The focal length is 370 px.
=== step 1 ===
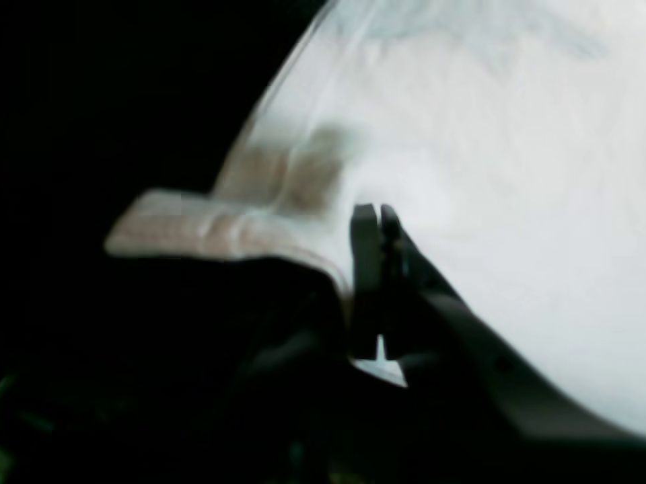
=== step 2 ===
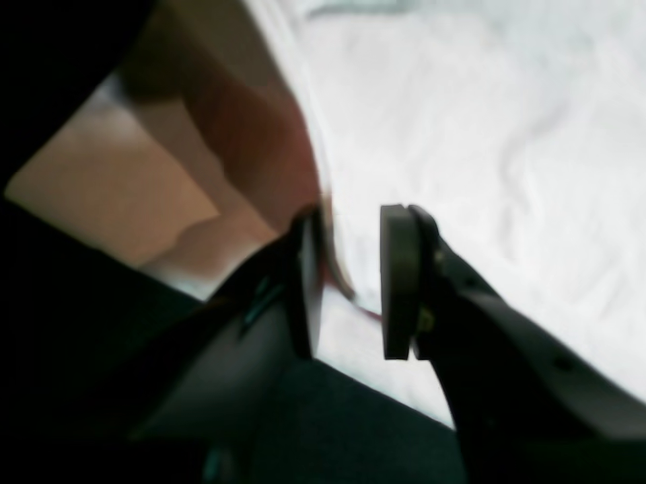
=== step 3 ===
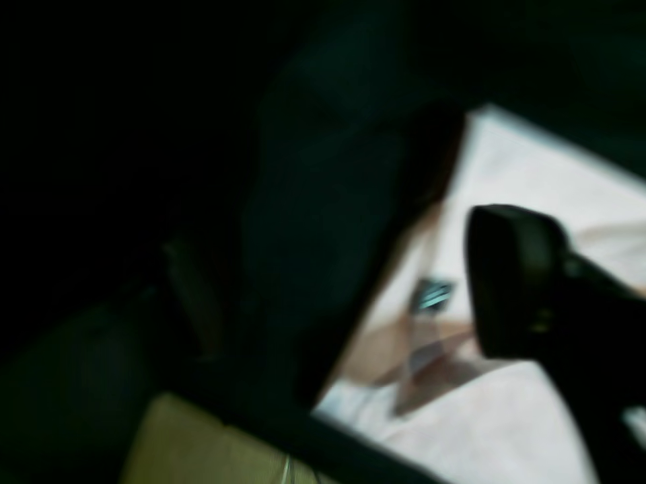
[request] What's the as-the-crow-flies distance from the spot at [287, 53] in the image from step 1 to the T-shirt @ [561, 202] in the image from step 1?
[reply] About 9.1 inches.
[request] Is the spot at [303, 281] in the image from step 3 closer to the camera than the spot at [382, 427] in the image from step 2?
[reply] No.
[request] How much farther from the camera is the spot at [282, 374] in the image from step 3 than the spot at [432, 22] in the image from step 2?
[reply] 1.1 inches.
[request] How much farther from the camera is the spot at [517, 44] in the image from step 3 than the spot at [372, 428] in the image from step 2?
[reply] 1.4 inches.
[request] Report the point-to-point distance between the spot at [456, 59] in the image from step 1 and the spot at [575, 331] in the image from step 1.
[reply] About 8.9 inches.
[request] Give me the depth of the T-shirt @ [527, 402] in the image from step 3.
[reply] About 7.0 inches.
